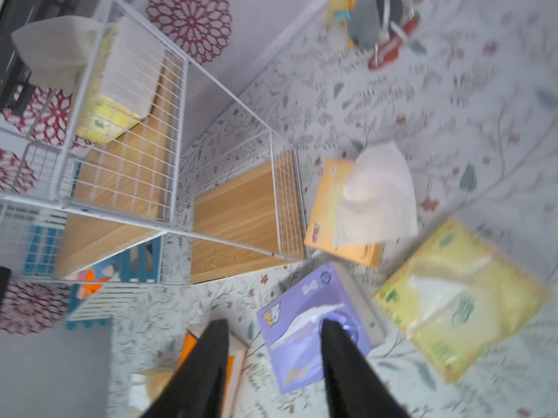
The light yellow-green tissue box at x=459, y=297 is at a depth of 23 centimetres.
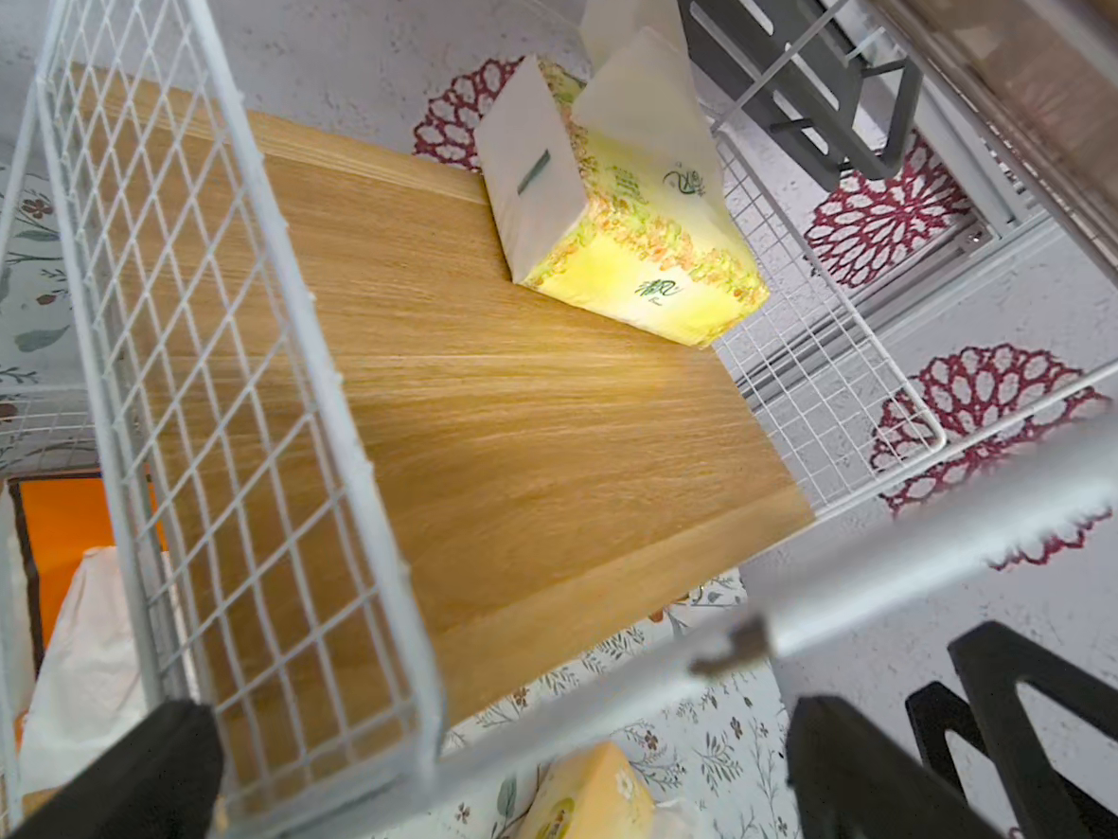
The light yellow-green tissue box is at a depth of 23 centimetres.
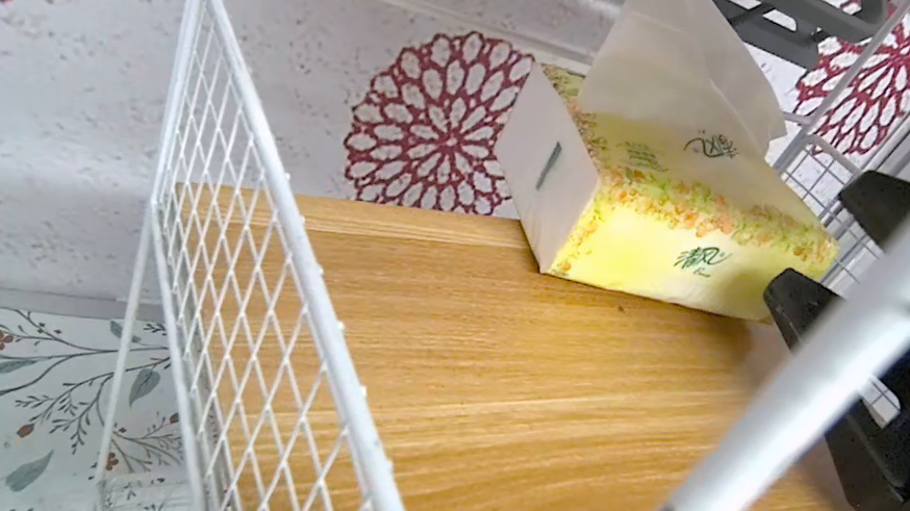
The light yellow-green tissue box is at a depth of 24 centimetres.
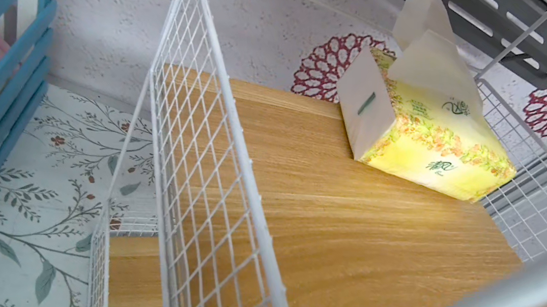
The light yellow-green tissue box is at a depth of 23 centimetres.
